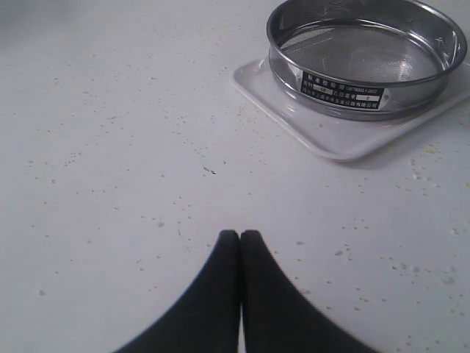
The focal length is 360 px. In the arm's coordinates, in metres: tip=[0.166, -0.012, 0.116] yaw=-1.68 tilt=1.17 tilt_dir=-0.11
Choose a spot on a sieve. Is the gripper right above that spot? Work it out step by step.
Sieve: at (356, 59)
Where the gripper would land: below the picture
Gap right in the picture: about 0.141 m
Gap up in the picture: about 0.326 m
Picture right, in the arm's axes = (cos(yaw), sin(yaw)) = (cos(-1.68), sin(-1.68)) = (-0.109, -0.994)
Picture up, in the arm's axes = (-sin(yaw), cos(yaw)) = (0.994, -0.109)
Move = gap right * picture right + gap up * picture up = 0.141 * (-0.109, -0.994) + 0.326 * (0.994, -0.109) = (0.309, -0.176) m
Goal = tip + move = (0.166, -0.012) + (0.309, -0.176) = (0.475, -0.188) m
Length of the move = sqrt(0.309^2 + (-0.176)^2) = 0.356 m
Lined up (within 0.02 m)? 0.356 >= 0.02, so no
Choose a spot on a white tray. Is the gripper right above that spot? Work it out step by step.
White tray: at (340, 140)
Where the gripper would land: below the picture
Gap right in the picture: about 0.098 m
Gap up in the picture: about 0.196 m
Picture right, in the arm's axes = (cos(yaw), sin(yaw)) = (cos(-1.68), sin(-1.68)) = (-0.109, -0.994)
Picture up, in the arm's axes = (-sin(yaw), cos(yaw)) = (0.994, -0.109)
Move = gap right * picture right + gap up * picture up = 0.098 * (-0.109, -0.994) + 0.196 * (0.994, -0.109) = (0.184, -0.119) m
Goal = tip + move = (0.166, -0.012) + (0.184, -0.119) = (0.350, -0.131) m
Length of the move = sqrt(0.184^2 + (-0.119)^2) = 0.219 m
Lined up (within 0.02 m)? 0.219 >= 0.02, so no
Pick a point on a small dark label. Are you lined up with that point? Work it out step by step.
Small dark label: at (328, 91)
Where the gripper would land: below the picture
Gap right in the picture: about 0.087 m
Gap up in the picture: about 0.226 m
Picture right, in the arm's axes = (cos(yaw), sin(yaw)) = (cos(-1.68), sin(-1.68)) = (-0.109, -0.994)
Picture up, in the arm's axes = (-sin(yaw), cos(yaw)) = (0.994, -0.109)
Move = gap right * picture right + gap up * picture up = 0.087 * (-0.109, -0.994) + 0.226 * (0.994, -0.109) = (0.215, -0.111) m
Goal = tip + move = (0.166, -0.012) + (0.215, -0.111) = (0.381, -0.123) m
Length of the move = sqrt(0.215^2 + (-0.111)^2) = 0.242 m
Lined up (within 0.02 m)? 0.242 >= 0.02, so no
